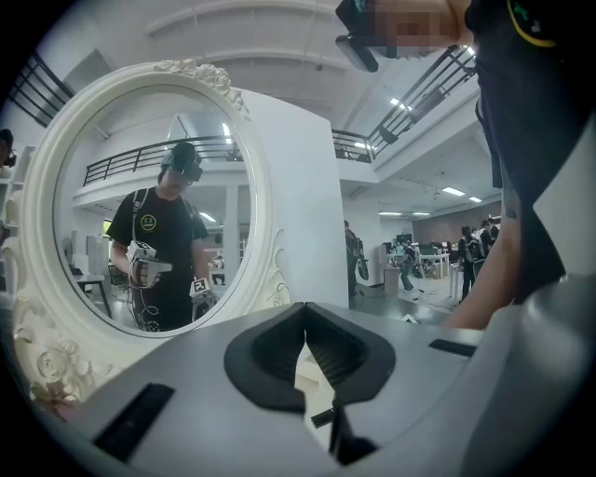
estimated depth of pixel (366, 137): 3.12 meters
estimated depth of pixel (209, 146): 0.32 meters
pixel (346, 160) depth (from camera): 2.77 meters
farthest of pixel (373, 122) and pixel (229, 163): pixel (373, 122)
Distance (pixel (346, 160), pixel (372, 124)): 1.68 meters
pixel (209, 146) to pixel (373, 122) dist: 4.41 meters
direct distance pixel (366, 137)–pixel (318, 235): 3.94 meters
